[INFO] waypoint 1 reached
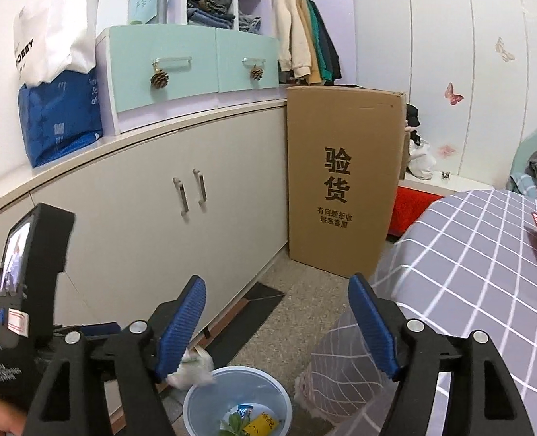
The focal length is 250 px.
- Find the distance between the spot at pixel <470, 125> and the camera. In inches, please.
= 39.3
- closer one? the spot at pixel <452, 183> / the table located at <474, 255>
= table located at <474, 255>
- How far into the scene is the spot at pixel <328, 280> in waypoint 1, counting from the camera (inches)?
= 43.7
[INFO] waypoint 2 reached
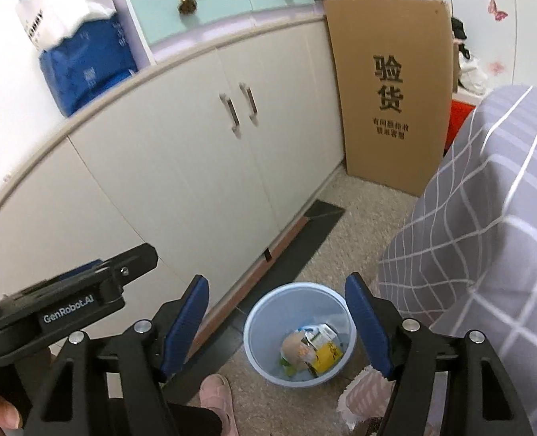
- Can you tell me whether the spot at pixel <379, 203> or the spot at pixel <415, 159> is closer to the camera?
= spot at pixel <415, 159>
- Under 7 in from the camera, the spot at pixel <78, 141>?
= No.
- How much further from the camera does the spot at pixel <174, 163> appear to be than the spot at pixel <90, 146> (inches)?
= 6.3
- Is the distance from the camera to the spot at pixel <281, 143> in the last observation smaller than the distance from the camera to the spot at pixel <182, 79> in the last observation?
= No.
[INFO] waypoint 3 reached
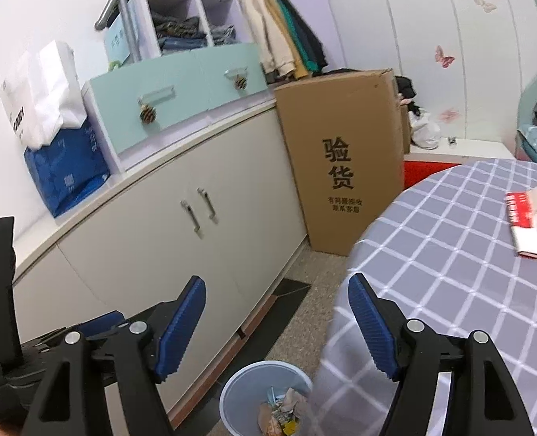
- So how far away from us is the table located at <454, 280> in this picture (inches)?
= 6.1
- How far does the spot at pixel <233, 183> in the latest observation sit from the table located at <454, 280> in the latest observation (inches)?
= 28.7
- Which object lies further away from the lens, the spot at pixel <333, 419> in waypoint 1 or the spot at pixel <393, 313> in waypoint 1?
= spot at pixel <333, 419> in waypoint 1
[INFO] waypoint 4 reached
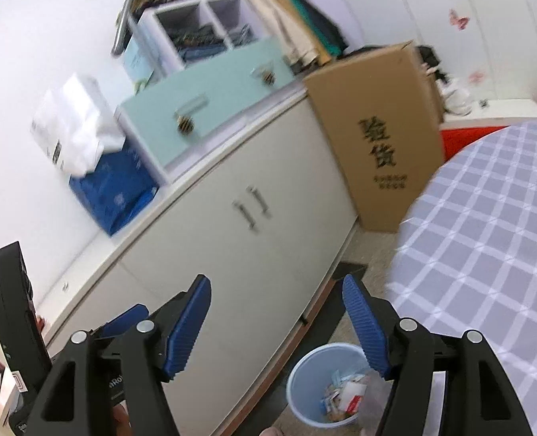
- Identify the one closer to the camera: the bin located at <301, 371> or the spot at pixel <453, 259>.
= spot at pixel <453, 259>
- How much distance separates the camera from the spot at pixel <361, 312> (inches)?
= 3.6
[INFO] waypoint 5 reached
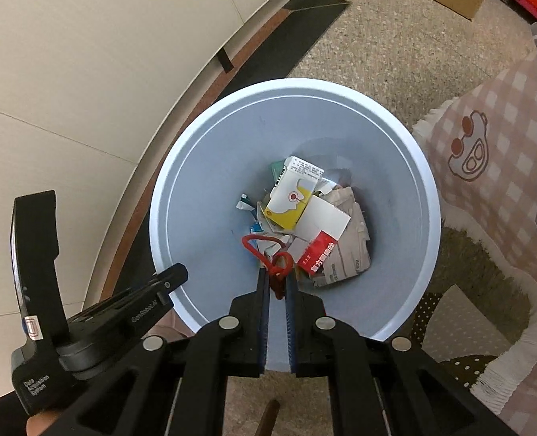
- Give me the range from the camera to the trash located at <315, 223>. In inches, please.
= 13.3
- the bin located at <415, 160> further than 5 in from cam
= Yes.
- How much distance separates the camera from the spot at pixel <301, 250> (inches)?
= 13.8
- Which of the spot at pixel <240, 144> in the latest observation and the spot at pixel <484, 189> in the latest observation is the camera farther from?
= spot at pixel <240, 144> in the latest observation
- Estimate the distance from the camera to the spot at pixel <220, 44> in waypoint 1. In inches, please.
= 25.8
